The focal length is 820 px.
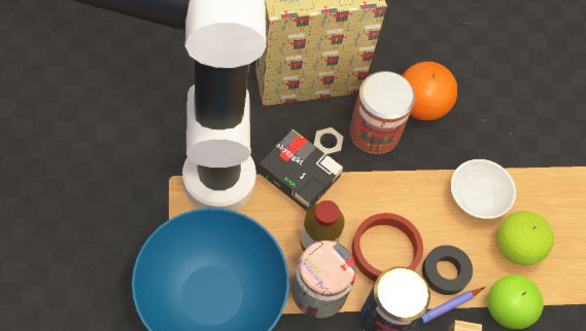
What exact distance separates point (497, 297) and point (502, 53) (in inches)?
16.16

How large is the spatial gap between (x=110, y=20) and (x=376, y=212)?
498mm

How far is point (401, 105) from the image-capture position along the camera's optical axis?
1078 millimetres

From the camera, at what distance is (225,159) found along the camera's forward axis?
976mm

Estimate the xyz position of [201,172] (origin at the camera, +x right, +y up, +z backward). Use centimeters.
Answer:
(-11.9, -0.9, -106.0)

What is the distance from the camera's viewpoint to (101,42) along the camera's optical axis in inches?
47.94

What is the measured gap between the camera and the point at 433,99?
1.137m

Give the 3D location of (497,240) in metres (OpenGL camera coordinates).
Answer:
(0.270, -0.099, -1.091)

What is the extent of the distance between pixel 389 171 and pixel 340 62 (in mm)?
170

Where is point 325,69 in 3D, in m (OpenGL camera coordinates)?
(0.045, 0.133, -1.131)

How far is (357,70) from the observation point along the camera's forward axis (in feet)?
3.772

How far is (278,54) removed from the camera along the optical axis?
1.075m

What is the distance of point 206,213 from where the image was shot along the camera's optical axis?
3.420ft

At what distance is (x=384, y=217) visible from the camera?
109.9 cm

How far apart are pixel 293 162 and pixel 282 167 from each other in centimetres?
1.6

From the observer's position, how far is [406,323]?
3.115 feet
